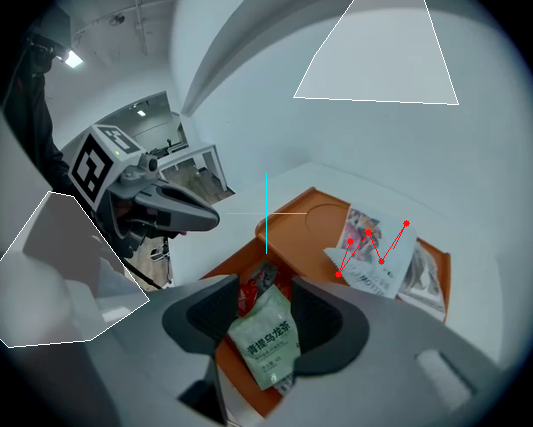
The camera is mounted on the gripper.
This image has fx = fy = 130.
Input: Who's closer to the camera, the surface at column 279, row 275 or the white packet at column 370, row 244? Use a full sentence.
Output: In this photo, of the surface at column 279, row 275 and the white packet at column 370, row 244, the one closer to the camera is the white packet at column 370, row 244.
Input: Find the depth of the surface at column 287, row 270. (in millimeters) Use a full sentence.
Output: Looking through the camera, the surface at column 287, row 270 is about 185 millimetres away.
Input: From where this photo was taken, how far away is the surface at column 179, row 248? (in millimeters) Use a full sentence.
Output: The distance between the lens and the surface at column 179, row 248 is 269 millimetres.
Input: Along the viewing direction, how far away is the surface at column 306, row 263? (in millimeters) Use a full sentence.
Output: The range from the camera to the surface at column 306, row 263 is 134 millimetres.
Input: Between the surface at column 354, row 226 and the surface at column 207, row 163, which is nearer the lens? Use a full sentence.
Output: Of the surface at column 207, row 163 and the surface at column 354, row 226, the shallower in depth is the surface at column 354, row 226.
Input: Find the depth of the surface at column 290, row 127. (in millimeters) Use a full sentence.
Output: In camera coordinates, the surface at column 290, row 127 has a depth of 550 millimetres.
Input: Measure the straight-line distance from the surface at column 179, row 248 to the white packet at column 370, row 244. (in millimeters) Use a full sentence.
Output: Measured in 3D, the distance from the surface at column 179, row 248 to the white packet at column 370, row 244 is 348 millimetres.
